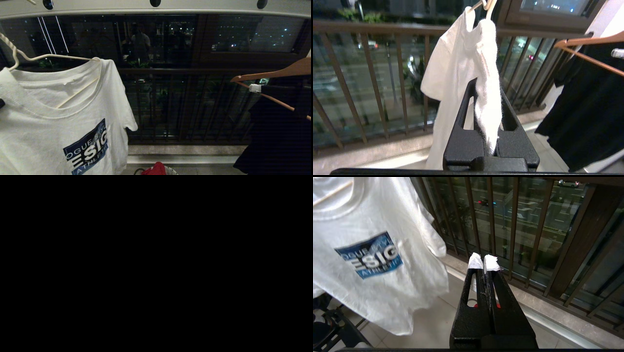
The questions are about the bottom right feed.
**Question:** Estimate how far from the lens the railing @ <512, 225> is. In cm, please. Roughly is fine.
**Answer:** About 81 centimeters from the camera.

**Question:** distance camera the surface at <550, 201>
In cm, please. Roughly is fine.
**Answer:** 61 centimeters or so.

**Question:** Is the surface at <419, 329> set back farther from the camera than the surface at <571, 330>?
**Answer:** yes

